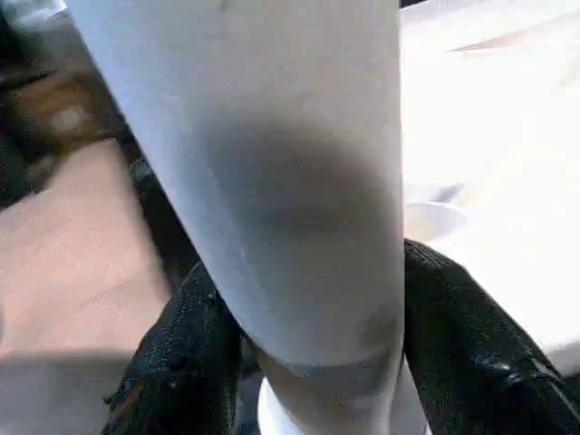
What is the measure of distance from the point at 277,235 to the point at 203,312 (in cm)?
3.1

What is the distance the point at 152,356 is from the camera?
0.228 ft

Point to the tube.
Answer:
(290, 181)

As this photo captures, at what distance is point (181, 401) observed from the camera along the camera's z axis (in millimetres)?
64

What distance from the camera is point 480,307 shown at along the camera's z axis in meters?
0.070

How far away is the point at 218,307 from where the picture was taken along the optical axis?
0.252 feet

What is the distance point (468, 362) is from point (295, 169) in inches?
1.87

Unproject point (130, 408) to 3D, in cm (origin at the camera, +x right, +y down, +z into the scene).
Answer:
(-2.8, 3.2, 6.2)

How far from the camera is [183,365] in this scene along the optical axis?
0.218 feet

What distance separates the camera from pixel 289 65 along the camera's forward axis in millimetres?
42

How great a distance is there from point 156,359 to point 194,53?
0.182 feet

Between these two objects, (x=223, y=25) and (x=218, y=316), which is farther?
(x=218, y=316)

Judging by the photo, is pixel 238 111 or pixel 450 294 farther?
pixel 450 294

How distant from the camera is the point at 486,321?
67 mm

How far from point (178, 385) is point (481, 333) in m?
0.056

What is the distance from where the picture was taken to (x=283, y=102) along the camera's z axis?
44 mm

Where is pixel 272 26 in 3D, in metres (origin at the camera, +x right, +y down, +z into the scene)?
(-0.002, -0.021, 0.039)
